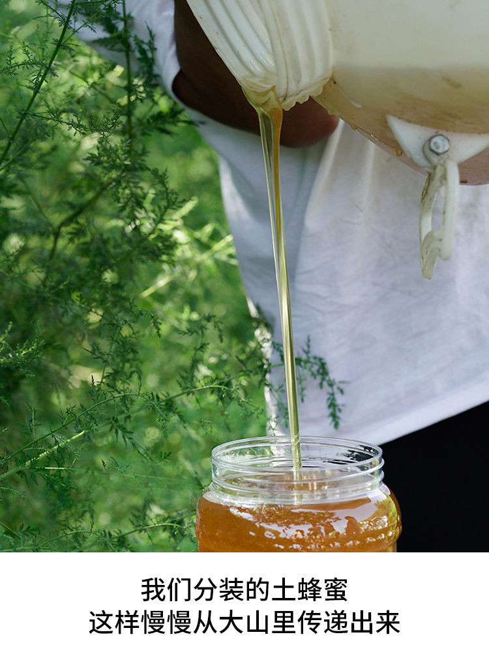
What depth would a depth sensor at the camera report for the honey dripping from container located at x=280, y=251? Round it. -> 22 inches.
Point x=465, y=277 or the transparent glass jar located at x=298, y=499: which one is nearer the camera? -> The transparent glass jar located at x=298, y=499.
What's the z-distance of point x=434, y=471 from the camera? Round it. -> 28 inches.
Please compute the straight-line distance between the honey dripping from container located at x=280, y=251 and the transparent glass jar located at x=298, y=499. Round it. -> 5 inches.
